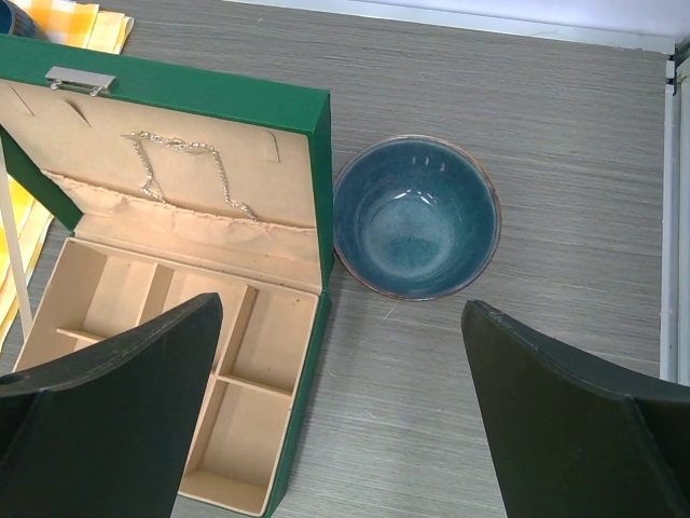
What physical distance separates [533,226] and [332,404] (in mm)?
248

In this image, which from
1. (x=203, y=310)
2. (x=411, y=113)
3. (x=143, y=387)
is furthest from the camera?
(x=411, y=113)

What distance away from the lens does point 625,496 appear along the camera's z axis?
0.07 m

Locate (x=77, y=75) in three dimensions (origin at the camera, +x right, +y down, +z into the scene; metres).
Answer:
(-0.127, -0.087, 0.197)

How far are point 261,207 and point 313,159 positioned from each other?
92 millimetres

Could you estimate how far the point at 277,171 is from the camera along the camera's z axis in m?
0.25

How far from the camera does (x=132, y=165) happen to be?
11.07 inches

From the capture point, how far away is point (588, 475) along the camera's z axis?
0.07 meters

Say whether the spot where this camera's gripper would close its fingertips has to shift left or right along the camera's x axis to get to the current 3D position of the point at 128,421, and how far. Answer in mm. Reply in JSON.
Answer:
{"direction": "left", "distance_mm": 43}

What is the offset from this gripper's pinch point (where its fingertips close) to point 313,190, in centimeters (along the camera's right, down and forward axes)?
(-1.6, -5.6, 8.5)

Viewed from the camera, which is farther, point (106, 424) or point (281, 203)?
point (281, 203)

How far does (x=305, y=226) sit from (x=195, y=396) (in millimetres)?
179

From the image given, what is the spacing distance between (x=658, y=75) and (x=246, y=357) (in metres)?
0.50

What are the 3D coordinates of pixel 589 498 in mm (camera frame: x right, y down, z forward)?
(43, 43, 75)

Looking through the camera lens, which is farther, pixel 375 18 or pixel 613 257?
pixel 375 18

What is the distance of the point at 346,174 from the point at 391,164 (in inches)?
1.78

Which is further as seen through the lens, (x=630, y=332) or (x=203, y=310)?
(x=630, y=332)

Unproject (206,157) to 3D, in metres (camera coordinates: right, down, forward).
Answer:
(-0.084, -0.061, 0.252)

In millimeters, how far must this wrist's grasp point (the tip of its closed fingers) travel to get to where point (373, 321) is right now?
239

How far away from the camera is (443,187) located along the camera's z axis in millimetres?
377

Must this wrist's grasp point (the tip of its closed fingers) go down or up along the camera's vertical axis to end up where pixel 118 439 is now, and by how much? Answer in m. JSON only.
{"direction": "down", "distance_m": 0.019}

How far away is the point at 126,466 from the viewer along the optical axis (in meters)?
0.09

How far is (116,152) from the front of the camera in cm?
27.1

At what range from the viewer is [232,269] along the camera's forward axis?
34.4 cm

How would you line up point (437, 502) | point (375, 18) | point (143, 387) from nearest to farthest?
1. point (143, 387)
2. point (437, 502)
3. point (375, 18)

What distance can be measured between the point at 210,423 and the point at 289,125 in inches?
10.80

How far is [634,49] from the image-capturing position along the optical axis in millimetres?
445
